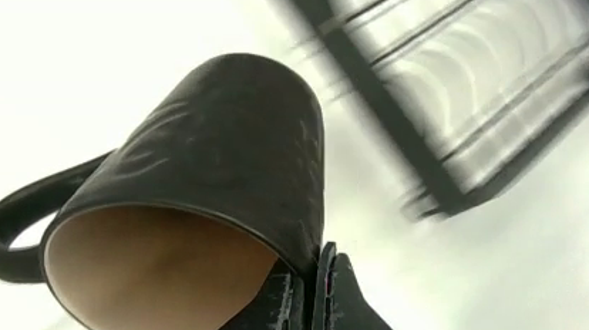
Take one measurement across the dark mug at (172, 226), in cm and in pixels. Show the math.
Actual span ≈ 8.6 cm
Endpoints: (61, 302), (322, 125)
Apparent span = sqrt((322 - 61)^2 + (302 - 125)^2) = 315 px
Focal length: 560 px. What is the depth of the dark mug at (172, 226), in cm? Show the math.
Depth = focal length * actual span / apparent span = 560 * 8.6 / 315 = 15.3 cm
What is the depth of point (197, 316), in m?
0.153
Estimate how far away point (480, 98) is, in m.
0.463
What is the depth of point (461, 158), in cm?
44.2
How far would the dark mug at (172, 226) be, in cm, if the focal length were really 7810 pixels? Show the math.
Depth = focal length * actual span / apparent span = 7810 * 8.6 / 315 = 213.2 cm
